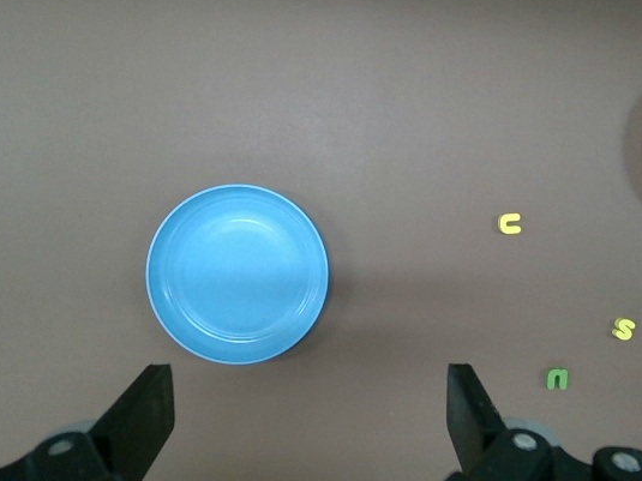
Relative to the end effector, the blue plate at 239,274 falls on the left.
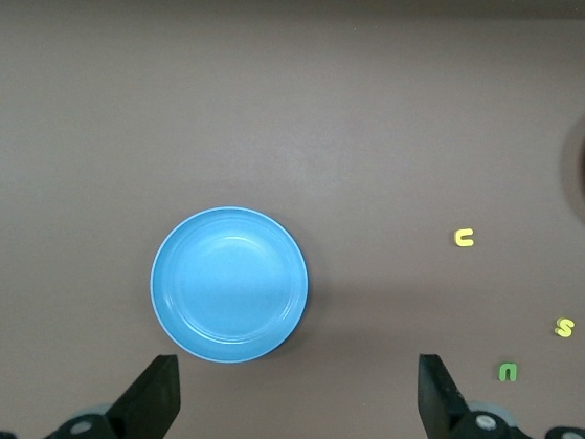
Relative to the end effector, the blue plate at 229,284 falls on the left.
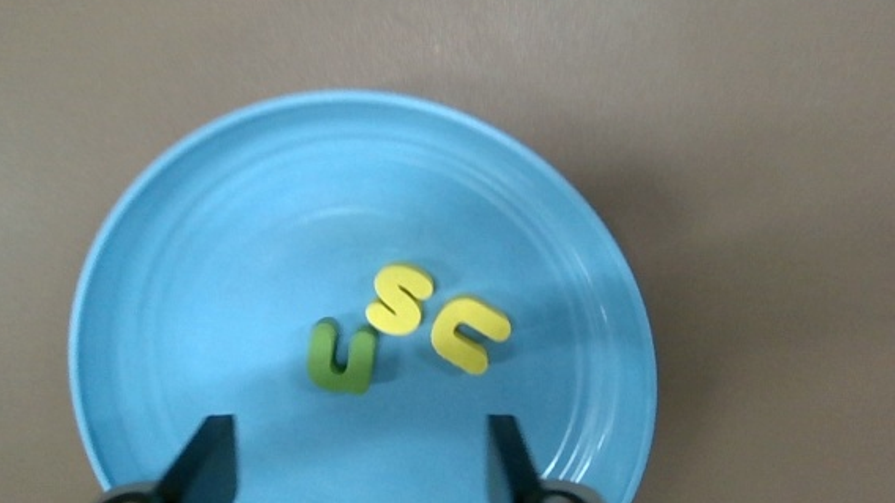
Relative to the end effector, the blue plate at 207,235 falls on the left.
